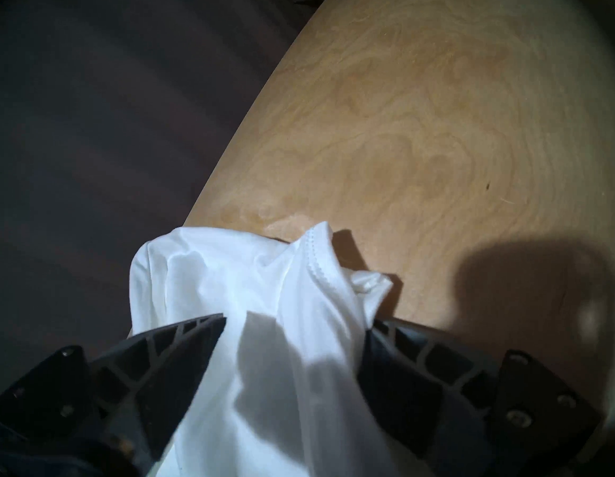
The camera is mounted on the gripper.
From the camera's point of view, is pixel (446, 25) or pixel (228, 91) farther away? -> Pixel (228, 91)
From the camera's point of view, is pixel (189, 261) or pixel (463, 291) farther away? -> Pixel (189, 261)
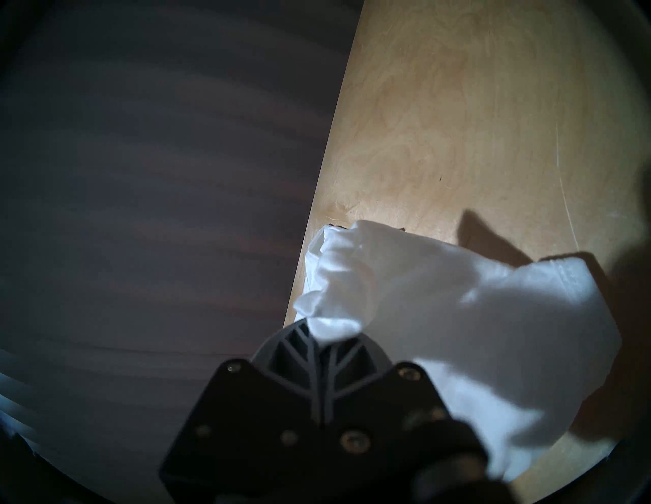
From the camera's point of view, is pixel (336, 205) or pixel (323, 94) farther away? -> Pixel (323, 94)
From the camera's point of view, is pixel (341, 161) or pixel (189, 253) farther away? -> Pixel (189, 253)
